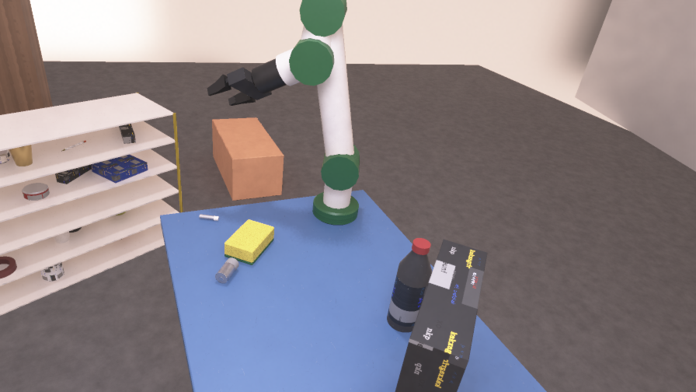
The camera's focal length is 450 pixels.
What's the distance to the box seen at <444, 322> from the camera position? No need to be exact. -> ~47 centimetres
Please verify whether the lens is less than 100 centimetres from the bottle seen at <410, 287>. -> yes
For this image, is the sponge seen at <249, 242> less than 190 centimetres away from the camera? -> yes
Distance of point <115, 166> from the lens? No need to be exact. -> ~194 centimetres
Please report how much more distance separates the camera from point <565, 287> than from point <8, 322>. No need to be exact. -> ~61 centimetres
